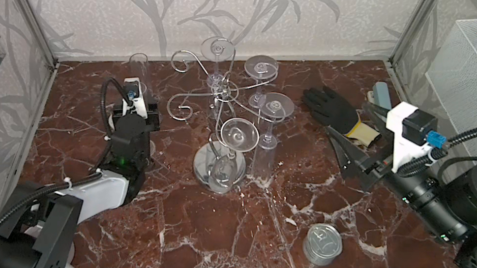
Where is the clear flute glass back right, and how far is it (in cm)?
(261, 66), 77.1 cm
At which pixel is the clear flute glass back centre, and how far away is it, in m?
(218, 49), 0.768 m
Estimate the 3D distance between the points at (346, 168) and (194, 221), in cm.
47.4
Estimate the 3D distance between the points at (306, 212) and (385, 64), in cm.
63.4
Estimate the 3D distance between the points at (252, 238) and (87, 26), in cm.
81.0
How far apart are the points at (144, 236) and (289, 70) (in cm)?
68.5
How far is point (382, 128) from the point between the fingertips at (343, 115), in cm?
6.5
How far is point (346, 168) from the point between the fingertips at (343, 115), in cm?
8.3
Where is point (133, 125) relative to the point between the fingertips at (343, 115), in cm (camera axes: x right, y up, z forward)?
-35.2, -2.8, 12.9
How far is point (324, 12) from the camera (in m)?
1.145
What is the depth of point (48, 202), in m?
0.506
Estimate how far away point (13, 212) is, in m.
0.445
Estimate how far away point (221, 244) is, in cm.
85.6
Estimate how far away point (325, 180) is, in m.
0.960
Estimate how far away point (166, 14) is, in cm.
114.3
